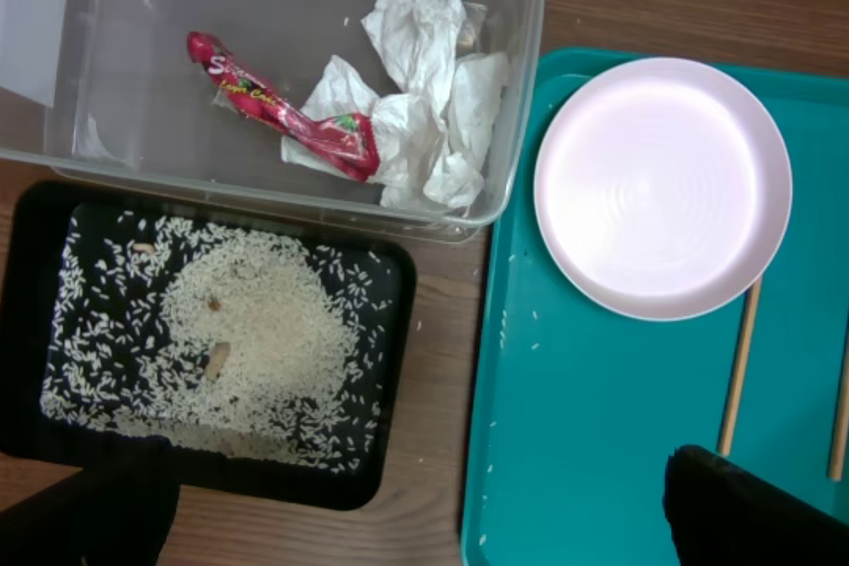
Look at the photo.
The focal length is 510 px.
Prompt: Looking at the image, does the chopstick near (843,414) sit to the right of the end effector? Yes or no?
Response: yes

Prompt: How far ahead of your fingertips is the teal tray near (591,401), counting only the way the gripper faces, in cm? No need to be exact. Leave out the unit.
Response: 24

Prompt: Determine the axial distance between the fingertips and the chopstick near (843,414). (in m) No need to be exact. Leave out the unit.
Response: 0.23

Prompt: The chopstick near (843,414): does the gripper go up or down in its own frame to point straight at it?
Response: down

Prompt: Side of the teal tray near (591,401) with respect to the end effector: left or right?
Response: right

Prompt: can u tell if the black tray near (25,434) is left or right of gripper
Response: left

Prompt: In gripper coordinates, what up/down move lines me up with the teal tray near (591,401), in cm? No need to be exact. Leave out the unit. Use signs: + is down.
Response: 18

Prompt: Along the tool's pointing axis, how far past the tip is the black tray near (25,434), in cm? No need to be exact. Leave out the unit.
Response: 21

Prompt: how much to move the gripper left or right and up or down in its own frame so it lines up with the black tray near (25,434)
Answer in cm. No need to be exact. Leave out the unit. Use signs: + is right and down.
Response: [-29, 19]

